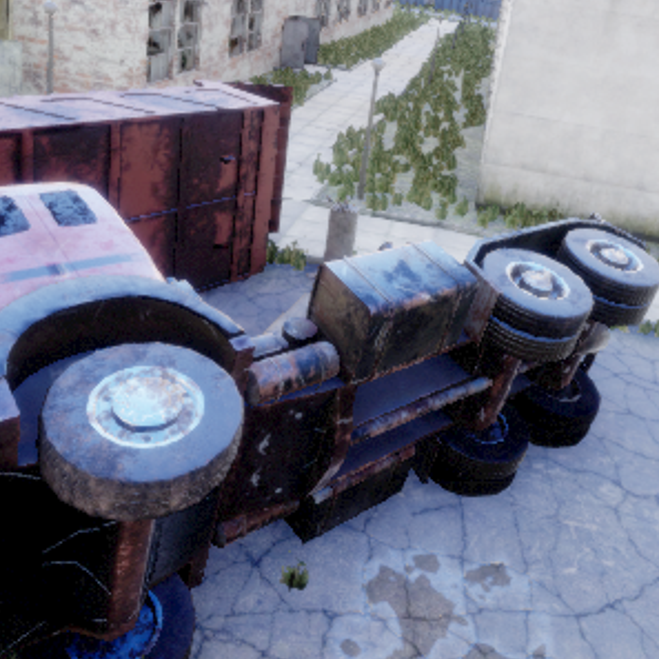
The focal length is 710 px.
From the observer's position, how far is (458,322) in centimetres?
710

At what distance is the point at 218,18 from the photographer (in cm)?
2344

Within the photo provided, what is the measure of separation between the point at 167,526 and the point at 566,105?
13.3 m

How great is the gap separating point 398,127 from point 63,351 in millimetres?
18967

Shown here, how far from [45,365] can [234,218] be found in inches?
259

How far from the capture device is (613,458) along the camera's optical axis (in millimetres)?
9487

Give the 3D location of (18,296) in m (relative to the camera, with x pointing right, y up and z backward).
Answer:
(-2.24, 0.30, -5.58)

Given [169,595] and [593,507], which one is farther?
[593,507]

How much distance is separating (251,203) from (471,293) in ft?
20.1

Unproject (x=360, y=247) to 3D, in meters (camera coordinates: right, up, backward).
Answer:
(0.67, 1.74, -14.59)

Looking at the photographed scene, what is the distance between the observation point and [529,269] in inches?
309

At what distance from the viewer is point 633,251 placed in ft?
28.3

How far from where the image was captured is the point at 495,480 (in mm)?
8600

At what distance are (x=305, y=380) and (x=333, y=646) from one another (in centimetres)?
241

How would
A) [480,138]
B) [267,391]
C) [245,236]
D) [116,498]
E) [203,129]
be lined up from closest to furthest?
[116,498] < [267,391] < [203,129] < [245,236] < [480,138]

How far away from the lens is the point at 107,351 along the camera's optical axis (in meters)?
5.44

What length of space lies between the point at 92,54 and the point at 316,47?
16.1 metres

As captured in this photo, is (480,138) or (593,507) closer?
(593,507)

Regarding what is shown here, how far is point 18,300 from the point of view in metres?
5.46

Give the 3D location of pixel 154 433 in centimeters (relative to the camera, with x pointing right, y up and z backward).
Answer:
(-110, -61, -500)

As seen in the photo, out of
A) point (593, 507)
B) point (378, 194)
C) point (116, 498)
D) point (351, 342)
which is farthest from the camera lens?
point (378, 194)

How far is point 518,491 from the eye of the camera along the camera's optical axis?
347 inches

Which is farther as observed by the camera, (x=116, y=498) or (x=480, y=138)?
(x=480, y=138)
